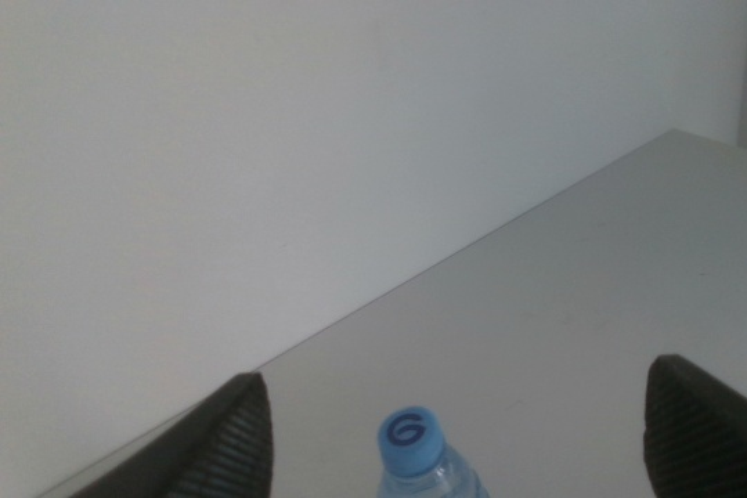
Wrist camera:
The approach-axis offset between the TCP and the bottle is 14.2 cm.
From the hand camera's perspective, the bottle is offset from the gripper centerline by 13.5 cm down.
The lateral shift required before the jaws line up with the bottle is 1.0 cm left.
